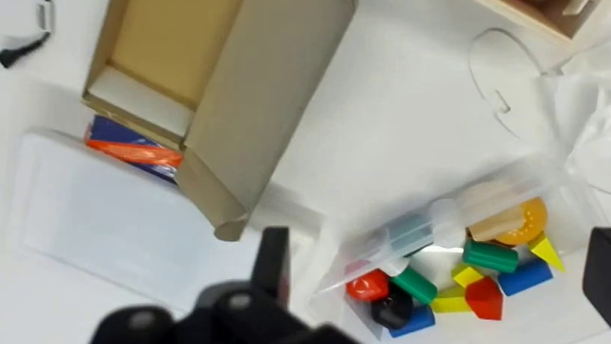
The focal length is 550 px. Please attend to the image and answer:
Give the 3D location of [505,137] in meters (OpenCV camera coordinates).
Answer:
(0.227, -0.039, 0.613)

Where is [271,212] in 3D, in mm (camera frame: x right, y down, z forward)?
(-42, 50, 685)

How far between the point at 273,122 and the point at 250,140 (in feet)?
0.141

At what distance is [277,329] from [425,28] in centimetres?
51.8

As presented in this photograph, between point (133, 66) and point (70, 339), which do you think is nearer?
point (133, 66)

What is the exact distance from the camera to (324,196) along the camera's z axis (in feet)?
2.226

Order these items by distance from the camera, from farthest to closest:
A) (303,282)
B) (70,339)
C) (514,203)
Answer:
(70,339) → (303,282) → (514,203)

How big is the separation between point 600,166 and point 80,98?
0.601 metres

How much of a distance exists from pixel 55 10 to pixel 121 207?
0.773ft

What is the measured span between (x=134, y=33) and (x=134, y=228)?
0.792ft

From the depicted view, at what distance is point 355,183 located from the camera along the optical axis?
0.664 m

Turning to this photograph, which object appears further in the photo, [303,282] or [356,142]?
[303,282]

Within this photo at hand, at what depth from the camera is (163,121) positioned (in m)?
0.628

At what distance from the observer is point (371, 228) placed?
69.1 centimetres

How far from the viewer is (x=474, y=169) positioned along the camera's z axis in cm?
63.6

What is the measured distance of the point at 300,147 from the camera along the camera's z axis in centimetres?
65.4

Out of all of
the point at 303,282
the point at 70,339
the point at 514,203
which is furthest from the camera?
the point at 70,339

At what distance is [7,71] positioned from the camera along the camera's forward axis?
2.166 ft

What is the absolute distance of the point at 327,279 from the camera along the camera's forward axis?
70.6 cm

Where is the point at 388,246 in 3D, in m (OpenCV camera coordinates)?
(0.100, 0.089, 0.651)

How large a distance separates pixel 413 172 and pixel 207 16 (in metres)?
0.290

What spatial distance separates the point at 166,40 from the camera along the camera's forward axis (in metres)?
0.610
